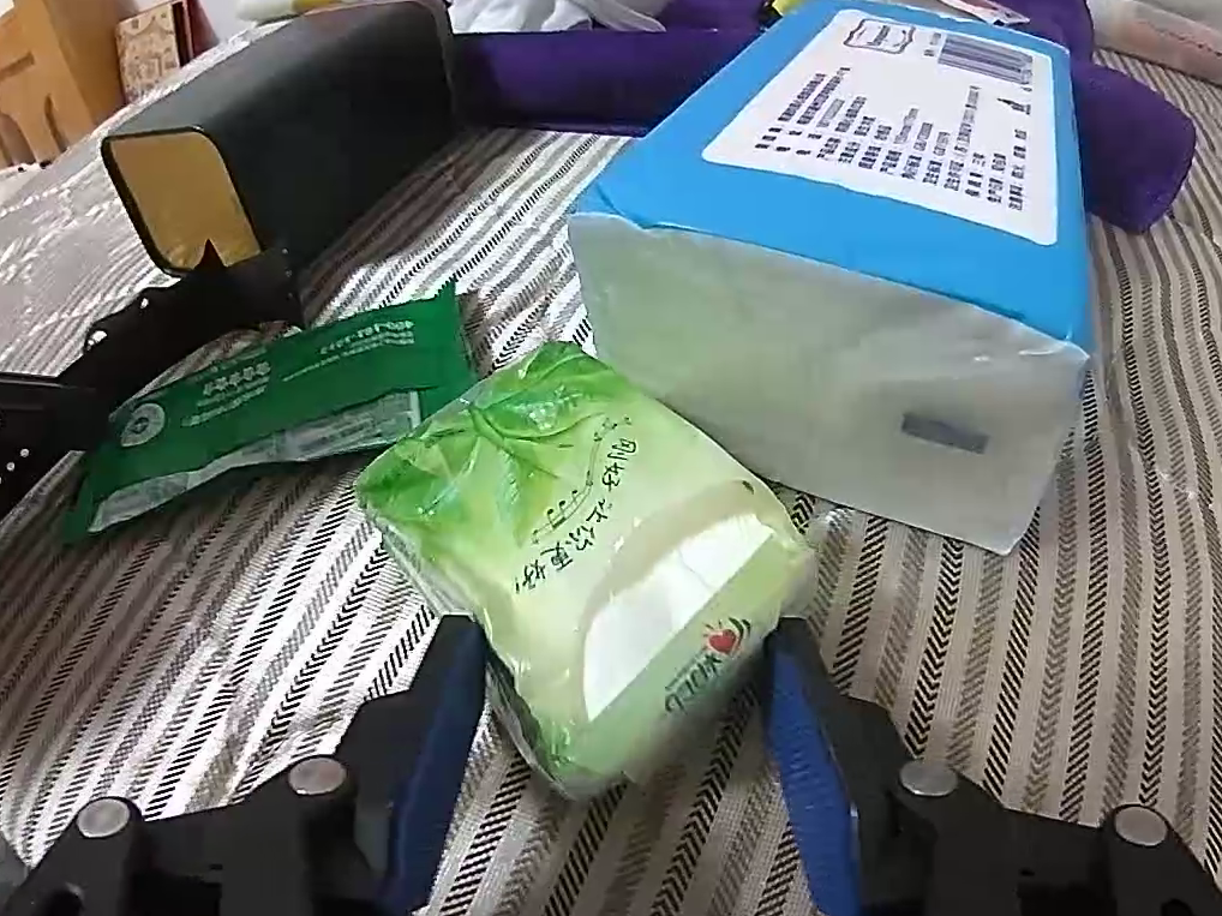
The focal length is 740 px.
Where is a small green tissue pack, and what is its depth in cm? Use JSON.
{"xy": [594, 568], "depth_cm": 11.5}
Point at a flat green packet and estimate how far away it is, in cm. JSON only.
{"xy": [273, 399], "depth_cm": 18.1}
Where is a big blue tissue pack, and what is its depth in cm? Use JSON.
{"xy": [861, 207], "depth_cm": 11.0}
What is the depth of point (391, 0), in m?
0.24
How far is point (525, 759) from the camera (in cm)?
12.0
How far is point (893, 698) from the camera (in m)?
0.12
